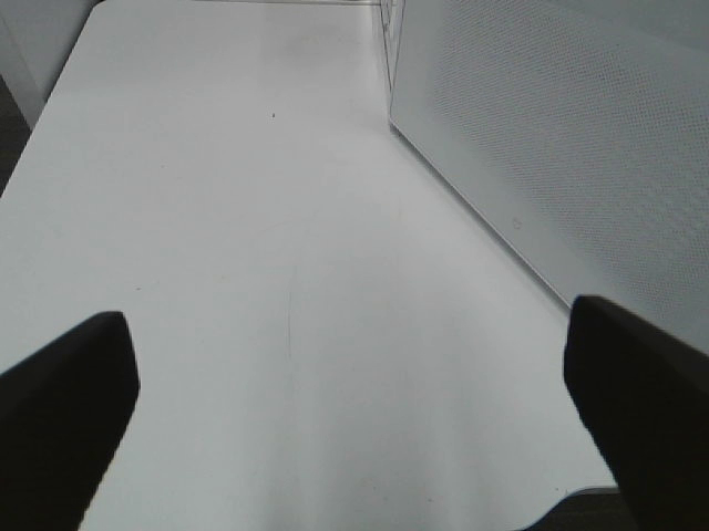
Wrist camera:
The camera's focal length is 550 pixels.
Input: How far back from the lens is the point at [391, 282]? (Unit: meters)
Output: 0.436
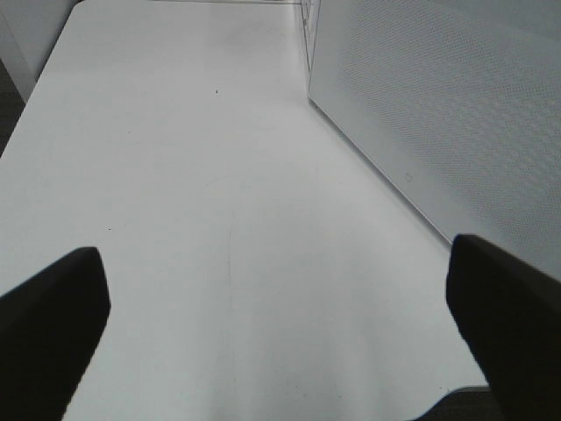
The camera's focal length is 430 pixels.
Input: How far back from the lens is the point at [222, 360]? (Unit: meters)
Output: 0.350
